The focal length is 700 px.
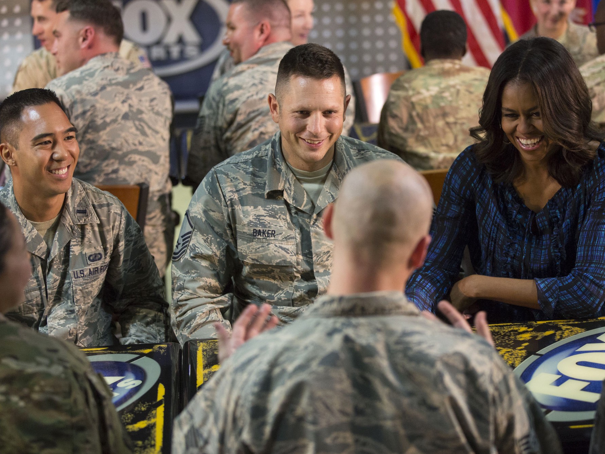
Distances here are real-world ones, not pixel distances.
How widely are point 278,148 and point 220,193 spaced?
0.78 feet

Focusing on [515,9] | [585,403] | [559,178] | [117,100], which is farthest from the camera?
[515,9]

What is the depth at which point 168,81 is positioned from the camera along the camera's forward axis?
22.0ft

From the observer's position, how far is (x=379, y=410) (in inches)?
36.4

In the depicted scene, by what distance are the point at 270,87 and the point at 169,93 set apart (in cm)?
48

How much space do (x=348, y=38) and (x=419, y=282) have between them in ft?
16.7

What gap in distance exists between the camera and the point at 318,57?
2044 mm

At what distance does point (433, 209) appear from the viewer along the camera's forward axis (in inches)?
85.1

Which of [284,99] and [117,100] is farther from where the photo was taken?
[117,100]

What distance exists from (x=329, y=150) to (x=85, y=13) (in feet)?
6.03

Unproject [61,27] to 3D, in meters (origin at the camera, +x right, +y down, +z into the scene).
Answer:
(-1.16, -0.96, 3.38)

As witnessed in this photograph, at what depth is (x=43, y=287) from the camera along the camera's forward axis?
198 cm

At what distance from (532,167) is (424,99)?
143 centimetres

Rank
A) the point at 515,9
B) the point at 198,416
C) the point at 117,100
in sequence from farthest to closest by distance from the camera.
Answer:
1. the point at 515,9
2. the point at 117,100
3. the point at 198,416

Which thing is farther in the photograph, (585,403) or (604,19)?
(604,19)

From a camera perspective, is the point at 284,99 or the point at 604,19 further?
the point at 604,19

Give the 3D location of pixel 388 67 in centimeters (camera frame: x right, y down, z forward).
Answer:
(84, -154, 673)

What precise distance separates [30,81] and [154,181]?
67.7 inches

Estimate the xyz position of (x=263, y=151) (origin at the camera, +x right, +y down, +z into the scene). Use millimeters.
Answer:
(-118, -231, 2135)

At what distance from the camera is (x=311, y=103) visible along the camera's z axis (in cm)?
202

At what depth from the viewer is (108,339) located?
2053 millimetres

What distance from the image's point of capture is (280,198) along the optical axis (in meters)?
2.05

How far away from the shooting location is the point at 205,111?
3.40m
